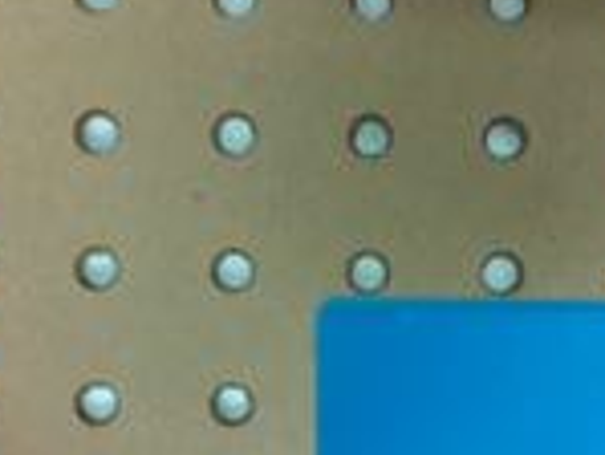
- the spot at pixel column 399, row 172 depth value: 9 inches.
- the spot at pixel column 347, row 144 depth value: 9 inches.
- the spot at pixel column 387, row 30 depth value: 9 inches.
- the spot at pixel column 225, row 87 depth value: 9 inches.
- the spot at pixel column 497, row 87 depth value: 9 inches.
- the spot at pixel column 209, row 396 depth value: 9 inches.
